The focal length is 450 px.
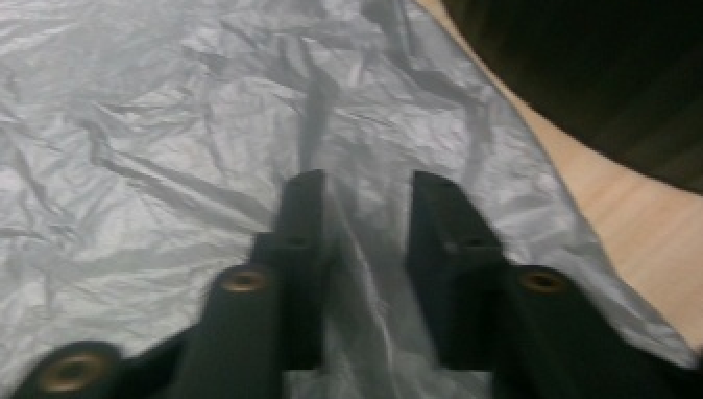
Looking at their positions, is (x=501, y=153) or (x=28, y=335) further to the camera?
(x=501, y=153)

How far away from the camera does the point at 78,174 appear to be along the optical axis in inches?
4.35

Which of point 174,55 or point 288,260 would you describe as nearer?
point 288,260

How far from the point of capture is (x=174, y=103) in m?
0.126

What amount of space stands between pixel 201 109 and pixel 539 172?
0.295 feet

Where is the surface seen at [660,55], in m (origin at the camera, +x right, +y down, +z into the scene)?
(0.068, -0.032, 0.102)

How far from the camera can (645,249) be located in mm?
122

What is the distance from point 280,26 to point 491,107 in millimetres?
70

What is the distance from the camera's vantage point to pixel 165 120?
4.82 inches

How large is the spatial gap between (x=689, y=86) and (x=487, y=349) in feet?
0.254

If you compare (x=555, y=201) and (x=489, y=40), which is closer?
(x=555, y=201)

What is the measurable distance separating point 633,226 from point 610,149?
0.022m

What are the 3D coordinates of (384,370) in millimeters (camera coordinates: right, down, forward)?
(6, 34, 90)

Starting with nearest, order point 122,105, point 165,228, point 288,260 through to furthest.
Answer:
point 288,260, point 165,228, point 122,105

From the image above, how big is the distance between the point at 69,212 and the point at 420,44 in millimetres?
104

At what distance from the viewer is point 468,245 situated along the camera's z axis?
75 mm

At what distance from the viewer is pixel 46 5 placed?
14.7cm

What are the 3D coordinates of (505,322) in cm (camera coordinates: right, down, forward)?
(2.3, 1.8, 6.9)

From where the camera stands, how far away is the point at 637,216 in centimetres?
12.5

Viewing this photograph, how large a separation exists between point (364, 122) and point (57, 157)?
8.1 centimetres

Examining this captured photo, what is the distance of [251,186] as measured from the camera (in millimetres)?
109

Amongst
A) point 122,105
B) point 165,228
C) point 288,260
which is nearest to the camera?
point 288,260

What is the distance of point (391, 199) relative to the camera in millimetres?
107
